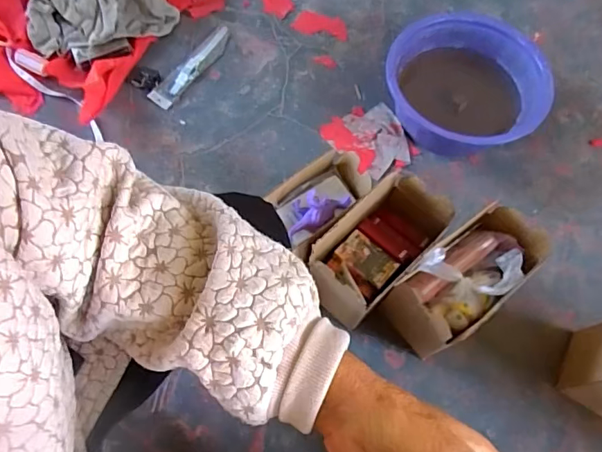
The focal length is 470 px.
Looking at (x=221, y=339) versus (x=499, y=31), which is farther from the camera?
(x=499, y=31)

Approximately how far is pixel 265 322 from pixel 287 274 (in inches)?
1.39

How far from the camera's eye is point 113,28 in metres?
0.95

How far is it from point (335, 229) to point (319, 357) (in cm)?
40.6

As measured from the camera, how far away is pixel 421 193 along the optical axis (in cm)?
71.8

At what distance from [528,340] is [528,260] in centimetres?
17.6

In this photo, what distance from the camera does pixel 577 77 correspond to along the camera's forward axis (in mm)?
1039

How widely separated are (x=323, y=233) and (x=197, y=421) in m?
0.35

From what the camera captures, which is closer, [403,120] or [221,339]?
[221,339]

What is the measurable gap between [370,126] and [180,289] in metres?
0.72

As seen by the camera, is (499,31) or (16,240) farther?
(499,31)

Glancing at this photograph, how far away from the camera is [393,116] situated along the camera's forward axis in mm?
947

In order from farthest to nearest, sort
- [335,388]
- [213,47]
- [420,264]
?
1. [213,47]
2. [420,264]
3. [335,388]

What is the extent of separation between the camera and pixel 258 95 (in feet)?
3.14

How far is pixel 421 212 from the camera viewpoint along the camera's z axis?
735 mm

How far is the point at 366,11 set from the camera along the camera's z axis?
3.542 feet

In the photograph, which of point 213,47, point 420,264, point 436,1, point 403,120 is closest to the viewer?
point 420,264

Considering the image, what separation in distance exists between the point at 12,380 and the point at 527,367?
0.78 metres

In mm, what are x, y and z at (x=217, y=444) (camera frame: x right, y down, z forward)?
(-126, 329, 705)

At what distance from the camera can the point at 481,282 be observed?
0.69 metres

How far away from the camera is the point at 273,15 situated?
1.04 meters

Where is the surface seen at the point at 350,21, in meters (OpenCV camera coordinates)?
(0.110, -0.454, 1.058)

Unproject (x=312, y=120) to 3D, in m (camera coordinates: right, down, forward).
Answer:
(0.021, -0.209, 0.942)
